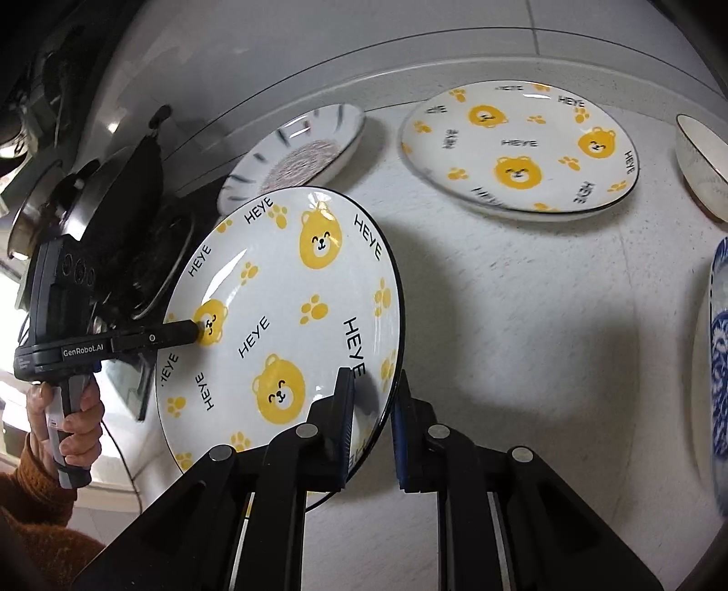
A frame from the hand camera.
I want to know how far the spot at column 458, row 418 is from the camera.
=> ~5 inches.
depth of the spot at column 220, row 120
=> ~15 inches.
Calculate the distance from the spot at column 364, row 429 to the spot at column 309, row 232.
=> ~4 inches.
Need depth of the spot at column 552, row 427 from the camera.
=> ~4 inches.
